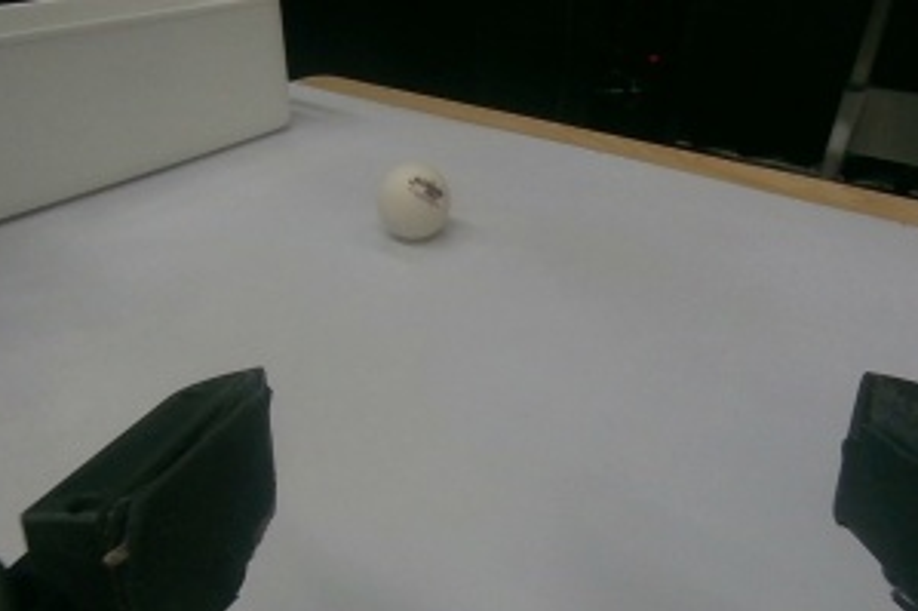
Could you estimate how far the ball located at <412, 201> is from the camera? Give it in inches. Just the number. 13.6
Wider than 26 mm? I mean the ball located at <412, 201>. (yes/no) yes
